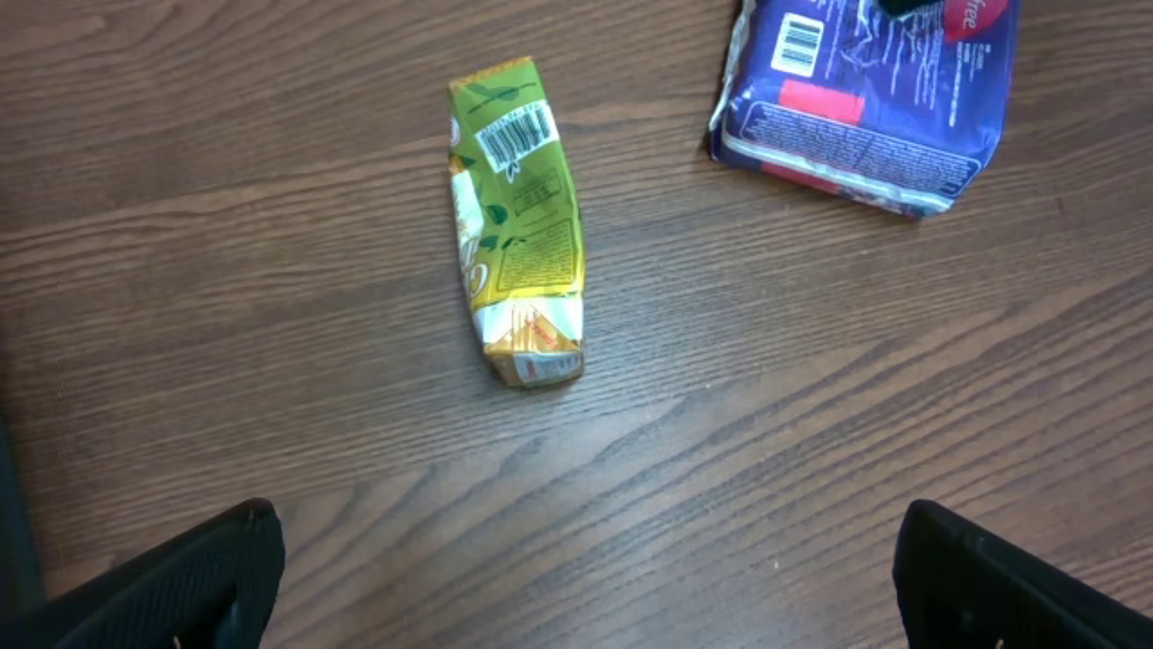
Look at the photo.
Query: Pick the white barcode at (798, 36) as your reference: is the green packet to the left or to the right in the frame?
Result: left
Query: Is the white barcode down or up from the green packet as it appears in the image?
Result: up
